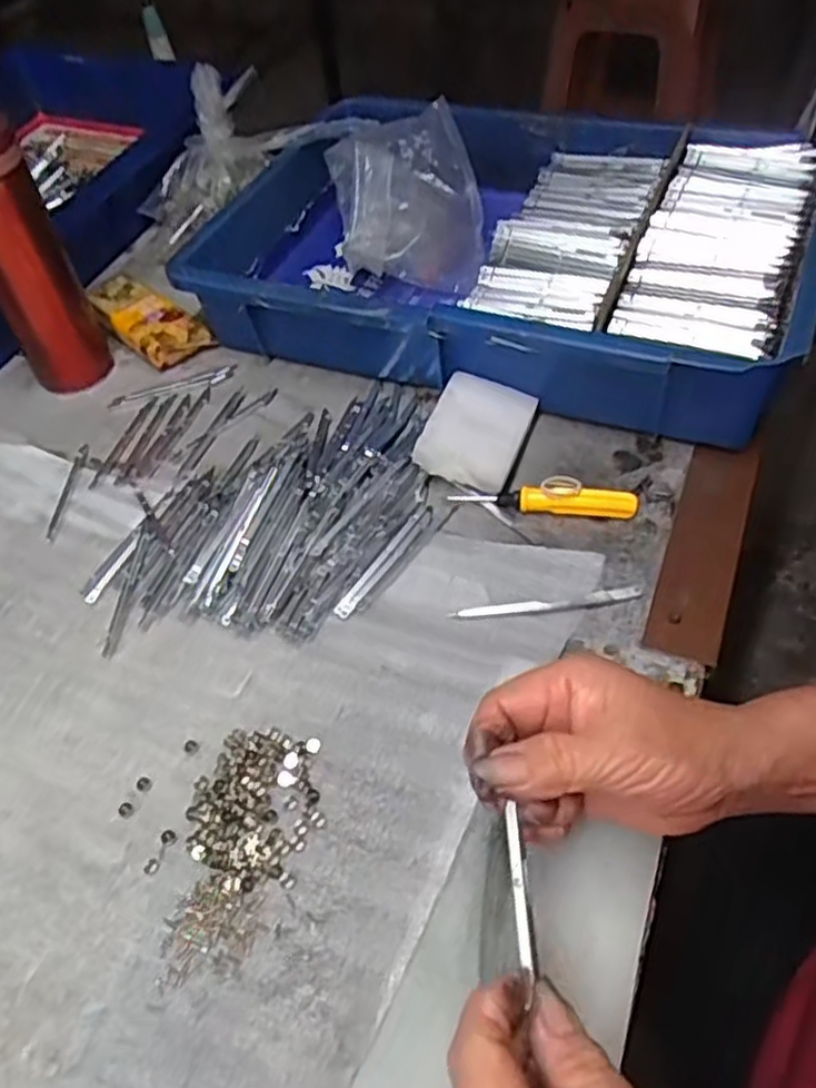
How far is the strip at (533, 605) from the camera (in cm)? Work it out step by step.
Opposite edges: (454, 619), (643, 593)
Physical size parallel to the image plane ≈ 10.8 cm
Apparent size = √((643 − 454)² + (619 − 593)²) = 191 px
Focal length ≈ 780 px
Distance from the camera = focal length × physical size / apparent size = 780 × 10.8 / 191 = 44.1 cm
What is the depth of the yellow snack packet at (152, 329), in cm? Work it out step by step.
Opposite edges: (100, 284), (193, 356)
Physical size parallel to the image plane ≈ 9.4 cm
Apparent size = √((193 − 100)² + (356 − 284)²) = 118 px
Distance from the camera = focal length × physical size / apparent size = 780 × 9.4 / 118 = 62.1 cm
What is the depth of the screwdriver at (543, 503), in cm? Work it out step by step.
Opposite edges: (449, 496), (638, 511)
Physical size parallel to the image plane ≈ 11.8 cm
Apparent size = √((638 − 449)² + (511 − 496)²) = 190 px
Distance from the camera = focal length × physical size / apparent size = 780 × 11.8 / 190 = 48.4 cm
